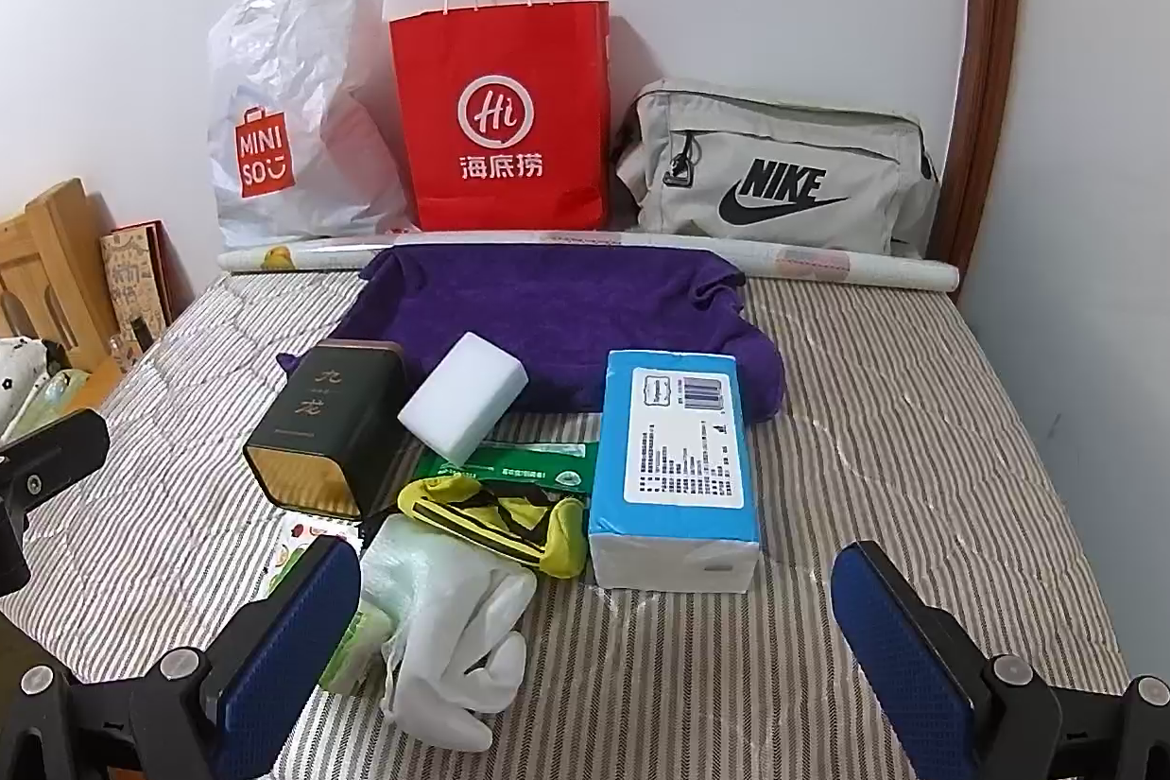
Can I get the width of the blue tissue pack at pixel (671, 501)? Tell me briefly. Probably around 8.6 centimetres.
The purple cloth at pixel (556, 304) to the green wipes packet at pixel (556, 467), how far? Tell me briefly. 20.4 centimetres or so.
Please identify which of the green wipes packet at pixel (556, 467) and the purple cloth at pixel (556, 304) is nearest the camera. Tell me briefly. It's the green wipes packet.
